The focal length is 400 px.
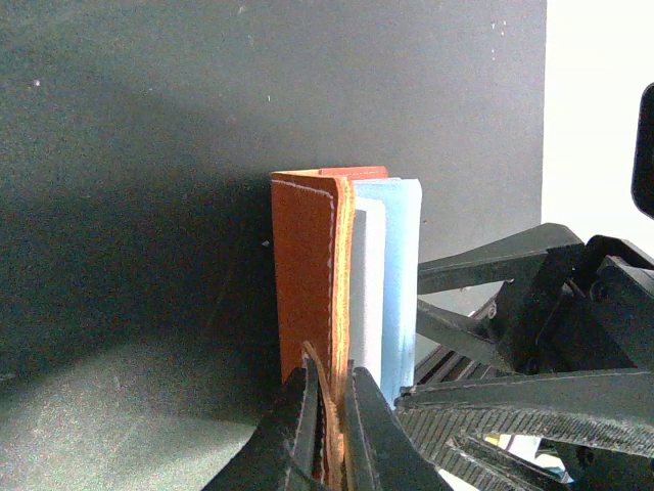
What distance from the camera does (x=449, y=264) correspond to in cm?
14.9

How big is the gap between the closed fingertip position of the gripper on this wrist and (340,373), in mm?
18

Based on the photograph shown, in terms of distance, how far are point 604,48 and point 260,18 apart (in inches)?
24.48

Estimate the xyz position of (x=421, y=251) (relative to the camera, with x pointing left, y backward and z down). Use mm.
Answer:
(-60, -257, 1)

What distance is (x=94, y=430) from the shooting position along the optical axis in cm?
10.4

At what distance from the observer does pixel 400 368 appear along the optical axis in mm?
113

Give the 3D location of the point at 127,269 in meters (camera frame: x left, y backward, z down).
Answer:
(0.055, -0.109, 0.006)

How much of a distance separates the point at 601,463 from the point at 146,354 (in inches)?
5.18

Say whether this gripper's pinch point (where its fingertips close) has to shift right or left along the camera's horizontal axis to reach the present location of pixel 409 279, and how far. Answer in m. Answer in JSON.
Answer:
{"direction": "right", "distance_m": 0.023}

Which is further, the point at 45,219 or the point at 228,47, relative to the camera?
the point at 228,47

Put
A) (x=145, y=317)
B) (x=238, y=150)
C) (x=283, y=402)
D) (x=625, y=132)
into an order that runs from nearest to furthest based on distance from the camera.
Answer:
(x=283, y=402) → (x=145, y=317) → (x=238, y=150) → (x=625, y=132)

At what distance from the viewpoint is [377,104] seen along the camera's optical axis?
0.669ft

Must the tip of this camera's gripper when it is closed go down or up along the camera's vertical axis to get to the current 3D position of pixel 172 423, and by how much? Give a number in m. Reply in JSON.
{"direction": "down", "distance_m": 0.021}

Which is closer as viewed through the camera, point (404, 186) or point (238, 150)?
point (404, 186)

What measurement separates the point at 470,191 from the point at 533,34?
29.1 cm

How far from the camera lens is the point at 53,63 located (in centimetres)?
9.2

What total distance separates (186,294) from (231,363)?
0.105 feet

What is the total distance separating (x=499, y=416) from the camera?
97mm

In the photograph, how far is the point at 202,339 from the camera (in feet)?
0.425

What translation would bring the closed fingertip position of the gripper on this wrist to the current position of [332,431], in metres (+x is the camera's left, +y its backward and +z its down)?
(0.000, 0.021, 0.001)

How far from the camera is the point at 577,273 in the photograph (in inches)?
6.40

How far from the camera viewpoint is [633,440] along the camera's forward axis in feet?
0.290

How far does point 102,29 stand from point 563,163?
662 millimetres

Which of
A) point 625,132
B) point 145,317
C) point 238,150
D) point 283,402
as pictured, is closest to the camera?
point 283,402

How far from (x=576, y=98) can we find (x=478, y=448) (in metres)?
0.638

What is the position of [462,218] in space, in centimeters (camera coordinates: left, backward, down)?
(-10.6, -31.5, -2.4)

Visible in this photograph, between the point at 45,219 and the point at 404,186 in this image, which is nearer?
the point at 45,219
